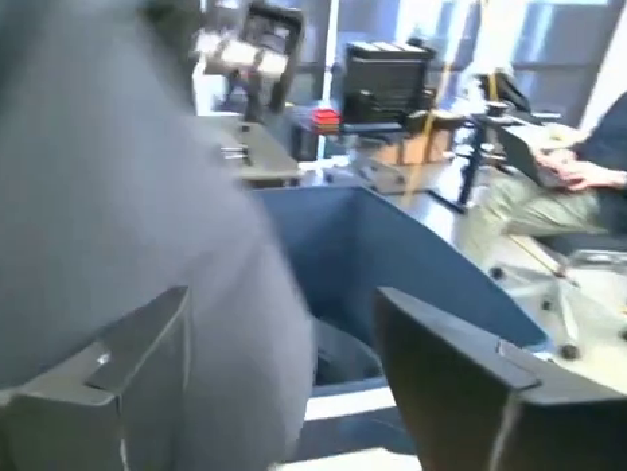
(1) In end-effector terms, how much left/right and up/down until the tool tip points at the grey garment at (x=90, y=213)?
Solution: Jog 5.0 cm to the left and 2.2 cm up.
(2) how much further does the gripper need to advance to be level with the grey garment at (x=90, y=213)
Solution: 0.6 cm.
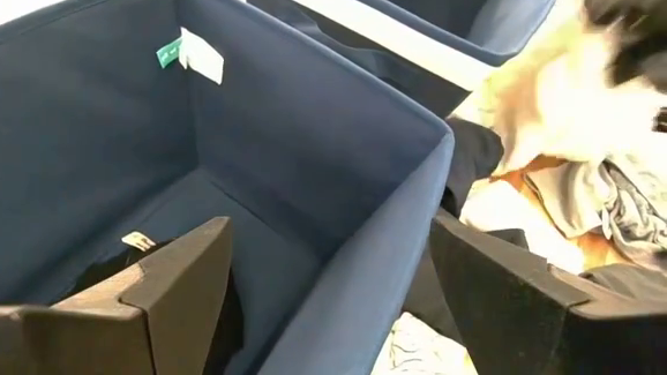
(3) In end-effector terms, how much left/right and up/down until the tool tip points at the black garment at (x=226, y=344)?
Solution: Jog 8.4 cm to the left and 23.4 cm down.
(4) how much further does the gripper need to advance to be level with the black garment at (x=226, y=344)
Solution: 19.3 cm.
